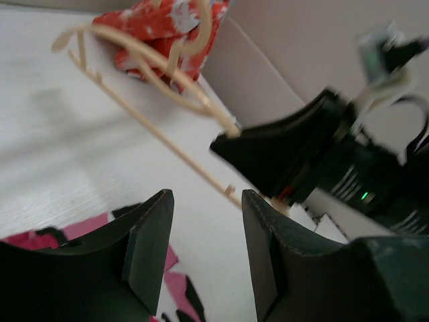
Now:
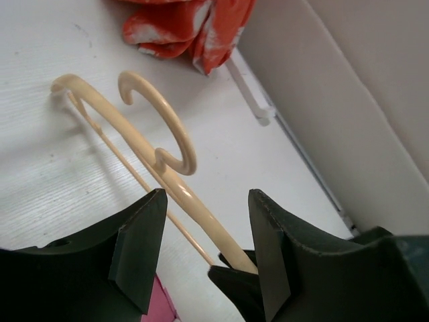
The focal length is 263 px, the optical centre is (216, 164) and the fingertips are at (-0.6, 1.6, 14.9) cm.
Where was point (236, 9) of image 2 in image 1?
[202, 42]
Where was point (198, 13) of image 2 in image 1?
[176, 45]
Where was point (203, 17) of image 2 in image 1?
[180, 47]
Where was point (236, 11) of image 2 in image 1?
[202, 44]
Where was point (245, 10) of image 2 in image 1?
[209, 43]
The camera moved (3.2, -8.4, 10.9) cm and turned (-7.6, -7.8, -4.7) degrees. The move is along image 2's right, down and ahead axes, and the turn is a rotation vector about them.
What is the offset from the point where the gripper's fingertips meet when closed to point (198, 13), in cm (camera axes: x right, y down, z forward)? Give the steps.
Match in image 1: (176, 45)
Lens distortion: small
Corrected for the turn = (176, 45) rotated by (7.6, 7.8, 4.7) degrees = (222, 0)
Parallax in x = 222 - 198 = 24 px
Pixels from centre = 222 - 216 = 6 px
Depth = (focal length · move right - pixels from centre · move ahead) / parallax = (263 · 3.2 - 6 · 10.9) / 24 = (841.6 - 65.4) / 24 = 776.2 / 24 = 32.3 cm
Right of the camera ≈ -2.2 cm
Down from the camera ≈ -18.7 cm
Offset = (right, down, depth) - fingertips = (-2.2, -18.7, 32.3) - (-0.6, 1.6, 14.9) = (-1.6, -20.3, 17.4) cm
Between the fingers? no
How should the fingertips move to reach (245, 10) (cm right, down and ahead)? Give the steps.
Match in image 1: (209, 43)
Lens distortion: small
Corrected for the turn = (209, 43) rotated by (7.6, 7.8, 4.7) degrees = (258, -2)
Parallax in x = 258 - 245 = 13 px
Pixels from centre = 258 - 216 = 42 px
Depth = (focal length · move right - pixels from centre · move ahead) / parallax = (263 · 3.2 - 42 · 10.9) / 13 = (841.6 - 457.8) / 13 = 383.8 / 13 = 29.5 cm
Right of the camera ≈ 3.3 cm
Down from the camera ≈ -17.5 cm
Offset = (right, down, depth) - fingertips = (3.3, -17.5, 29.5) - (-0.6, 1.6, 14.9) = (3.9, -19.1, 14.6) cm
Between the fingers? no
